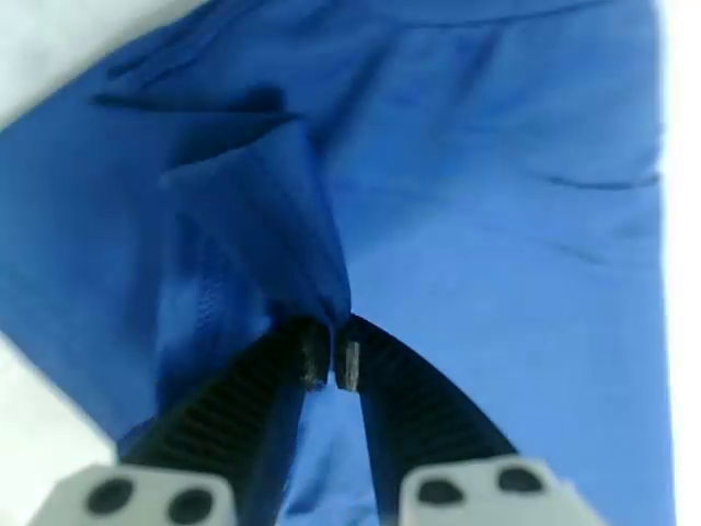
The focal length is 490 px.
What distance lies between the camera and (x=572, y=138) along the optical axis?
5.23 inches

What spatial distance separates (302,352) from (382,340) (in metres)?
0.020

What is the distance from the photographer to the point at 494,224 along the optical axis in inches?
5.63

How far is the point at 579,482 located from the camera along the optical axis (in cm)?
18.2

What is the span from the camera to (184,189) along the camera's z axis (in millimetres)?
133

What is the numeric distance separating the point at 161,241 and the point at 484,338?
0.103 m

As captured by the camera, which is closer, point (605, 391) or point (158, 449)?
point (158, 449)

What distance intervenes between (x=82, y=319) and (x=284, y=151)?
0.272ft

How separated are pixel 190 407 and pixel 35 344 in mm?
93

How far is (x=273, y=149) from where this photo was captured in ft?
0.418

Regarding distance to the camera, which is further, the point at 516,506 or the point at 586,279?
the point at 586,279

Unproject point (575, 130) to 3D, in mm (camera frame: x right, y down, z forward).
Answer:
(57, -35, 132)

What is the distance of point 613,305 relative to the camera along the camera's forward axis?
0.156 metres

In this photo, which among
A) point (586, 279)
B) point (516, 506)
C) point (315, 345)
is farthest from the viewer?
point (586, 279)

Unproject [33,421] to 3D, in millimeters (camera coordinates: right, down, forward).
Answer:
(-114, 55, 171)

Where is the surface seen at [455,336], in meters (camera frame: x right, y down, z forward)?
(0.029, 0.024, 0.158)

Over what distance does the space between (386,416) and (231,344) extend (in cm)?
6.6

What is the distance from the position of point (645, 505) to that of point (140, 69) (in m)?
0.225

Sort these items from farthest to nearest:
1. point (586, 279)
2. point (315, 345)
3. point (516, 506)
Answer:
point (586, 279) → point (315, 345) → point (516, 506)

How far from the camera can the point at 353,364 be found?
0.121 meters

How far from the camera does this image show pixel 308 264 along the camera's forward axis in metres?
0.136

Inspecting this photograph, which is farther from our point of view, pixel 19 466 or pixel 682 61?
pixel 19 466

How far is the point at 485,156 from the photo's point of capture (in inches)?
5.30
